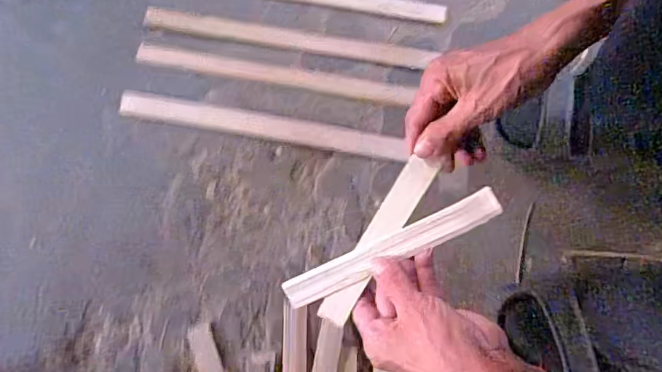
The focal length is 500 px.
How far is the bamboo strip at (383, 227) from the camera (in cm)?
41.1
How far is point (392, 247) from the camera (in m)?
0.402
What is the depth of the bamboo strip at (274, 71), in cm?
55.4
